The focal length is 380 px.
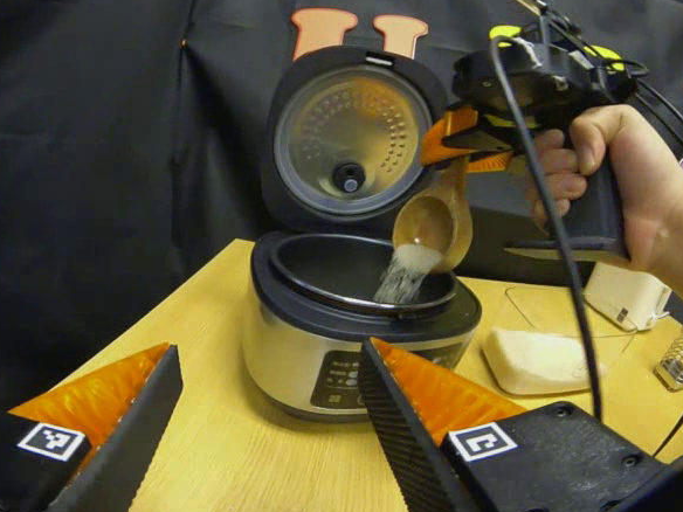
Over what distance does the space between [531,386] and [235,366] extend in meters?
0.338

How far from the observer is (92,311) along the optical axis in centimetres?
76.8

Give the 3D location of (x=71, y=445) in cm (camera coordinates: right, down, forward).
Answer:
(-5.9, 5.6, 6.0)

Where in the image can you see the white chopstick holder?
(627, 296)

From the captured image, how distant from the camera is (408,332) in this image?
262 millimetres

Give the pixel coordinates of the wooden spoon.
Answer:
(434, 220)

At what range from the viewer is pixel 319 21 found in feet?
2.276

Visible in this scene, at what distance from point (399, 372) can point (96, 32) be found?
0.884m

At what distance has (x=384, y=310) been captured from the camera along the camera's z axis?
27.4 centimetres

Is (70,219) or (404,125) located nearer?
(404,125)

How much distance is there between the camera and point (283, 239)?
0.383m

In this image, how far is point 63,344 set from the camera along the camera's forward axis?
722mm

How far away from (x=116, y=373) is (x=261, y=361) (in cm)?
19.2

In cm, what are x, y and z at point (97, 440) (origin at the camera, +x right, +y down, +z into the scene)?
(-6.0, 6.1, 7.3)

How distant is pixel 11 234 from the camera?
552 mm

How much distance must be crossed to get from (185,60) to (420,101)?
67.5 centimetres

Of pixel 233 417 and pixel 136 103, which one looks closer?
pixel 233 417

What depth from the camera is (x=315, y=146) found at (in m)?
0.397

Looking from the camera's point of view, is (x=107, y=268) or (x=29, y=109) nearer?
(x=29, y=109)

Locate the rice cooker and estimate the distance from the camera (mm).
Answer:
(340, 354), 255 mm
